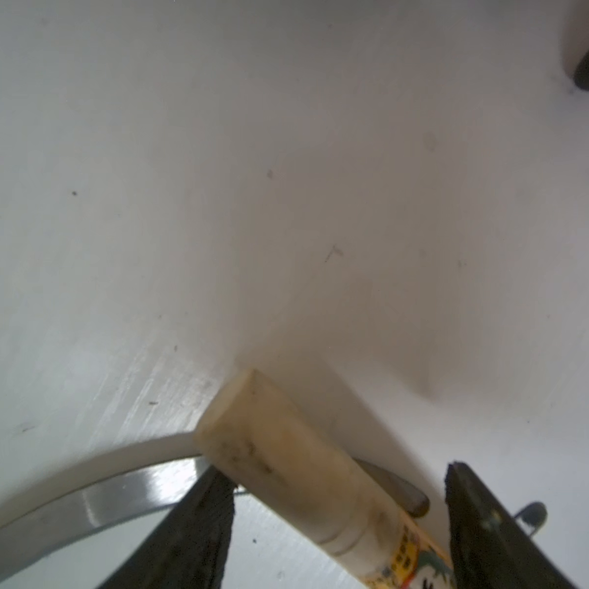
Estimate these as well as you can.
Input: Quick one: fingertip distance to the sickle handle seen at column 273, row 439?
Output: The sickle handle seen at column 273, row 439 is located 2.9 cm from the end effector's fingertips.
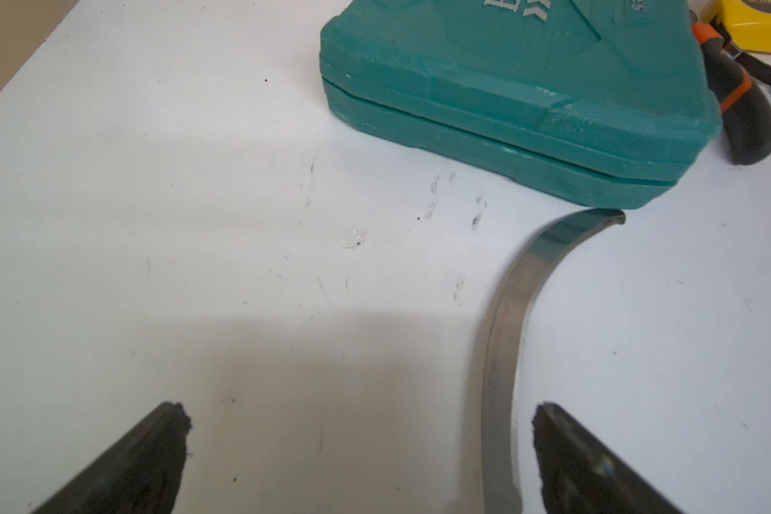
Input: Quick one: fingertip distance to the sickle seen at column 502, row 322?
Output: The sickle seen at column 502, row 322 is located 9.1 cm from the end effector's fingertips.
